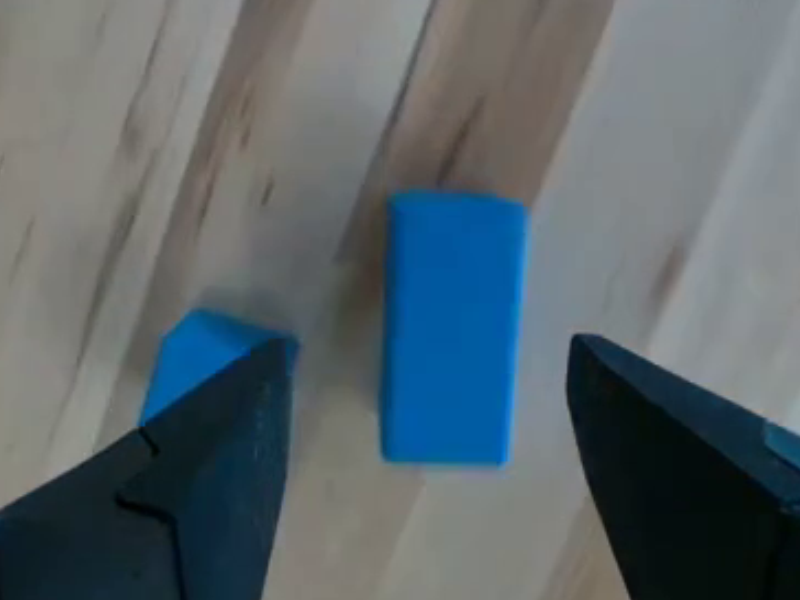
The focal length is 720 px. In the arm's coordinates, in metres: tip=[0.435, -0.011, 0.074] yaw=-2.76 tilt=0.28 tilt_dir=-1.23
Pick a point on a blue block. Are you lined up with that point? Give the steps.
Blue block: pixel (456, 242)
Going straight down, the gripper lands at: (415, 307)
Error right in the picture: about 0.009 m
Error up in the picture: about 0.015 m
Picture right, in the arm's axes = (cos(yaw), sin(yaw)) = (cos(-2.76), sin(-2.76)) = (-0.928, -0.372)
Picture up, in the arm's axes = (-sin(yaw), cos(yaw)) = (0.372, -0.928)
Move = error right * picture right + error up * picture up = 0.009 * (-0.928, -0.372) + 0.015 * (0.372, -0.928) = (-0.003, -0.017) m
New position = tip + move = (0.435, -0.011) + (-0.003, -0.017) = (0.432, -0.028) m
Distance to move = sqrt((-0.003)^2 + (-0.017)^2) = 0.017 m
Lined up (within 0.02 m)? 0.017 < 0.02, so yes
